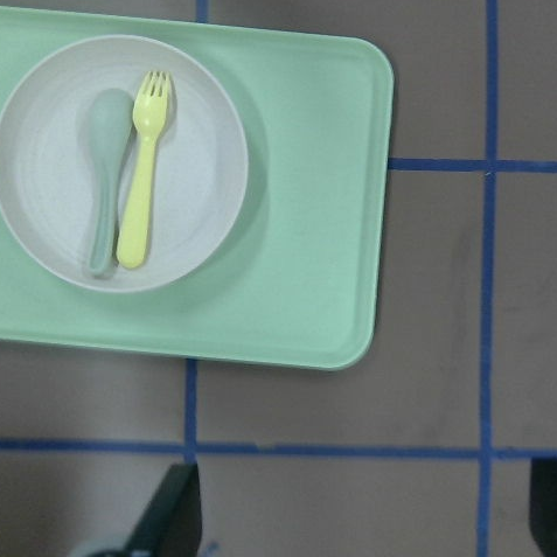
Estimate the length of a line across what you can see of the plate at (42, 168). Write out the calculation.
Actual size ≈ 20.2 cm
Edges: (120, 35), (120, 291)
Apparent size = 291 − 35 = 256 px
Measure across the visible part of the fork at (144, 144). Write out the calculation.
Actual size ≈ 16.1 cm
Edges: (127, 268), (155, 71)
Apparent size = √((155 − 127)² + (268 − 71)²) = 199 px
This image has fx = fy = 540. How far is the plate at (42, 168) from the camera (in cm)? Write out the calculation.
Distance from the camera = focal length × actual size ÷ apparent size = 540 × 20.2 ÷ 256 = 42.6 cm
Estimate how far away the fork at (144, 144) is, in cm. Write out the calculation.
Distance from the camera = focal length × actual size ÷ apparent size = 540 × 16.1 ÷ 199 = 43.7 cm
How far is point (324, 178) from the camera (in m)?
0.449
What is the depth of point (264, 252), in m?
0.450
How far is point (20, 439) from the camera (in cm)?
45.0
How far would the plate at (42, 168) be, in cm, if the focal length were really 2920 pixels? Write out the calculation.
Distance from the camera = focal length × actual size ÷ apparent size = 2920 × 20.2 ÷ 256 = 230.4 cm
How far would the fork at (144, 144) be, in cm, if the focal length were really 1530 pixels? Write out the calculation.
Distance from the camera = focal length × actual size ÷ apparent size = 1530 × 16.1 ÷ 199 = 123.8 cm
